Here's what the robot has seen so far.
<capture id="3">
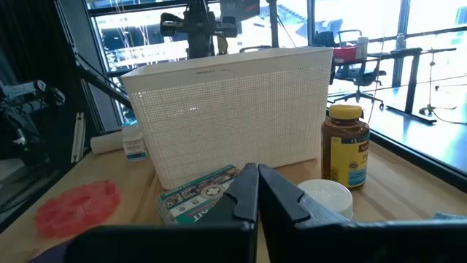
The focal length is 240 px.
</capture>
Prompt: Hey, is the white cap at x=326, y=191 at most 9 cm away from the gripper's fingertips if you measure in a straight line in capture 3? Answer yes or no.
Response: No

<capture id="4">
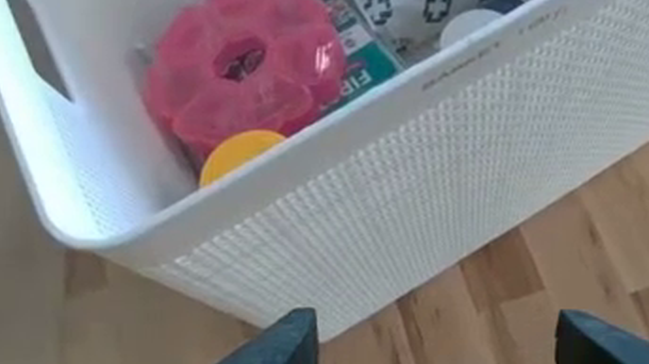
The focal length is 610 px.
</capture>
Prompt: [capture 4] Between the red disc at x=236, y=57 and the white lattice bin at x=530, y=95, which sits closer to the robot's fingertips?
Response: The white lattice bin

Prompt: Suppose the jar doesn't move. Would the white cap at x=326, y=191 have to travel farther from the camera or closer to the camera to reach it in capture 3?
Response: Farther

